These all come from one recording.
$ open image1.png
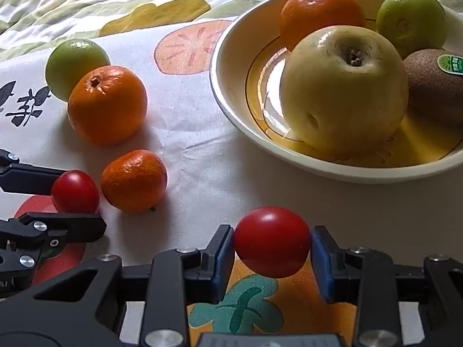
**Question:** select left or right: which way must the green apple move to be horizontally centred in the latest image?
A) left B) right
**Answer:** A

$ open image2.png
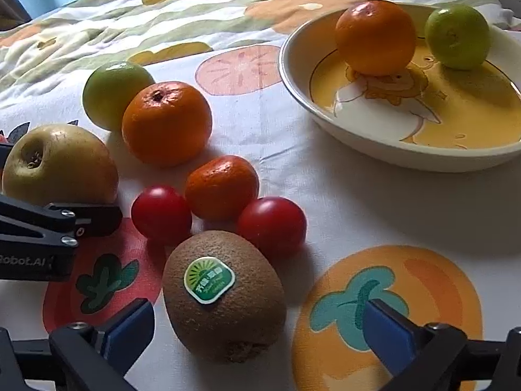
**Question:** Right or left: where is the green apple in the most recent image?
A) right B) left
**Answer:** B

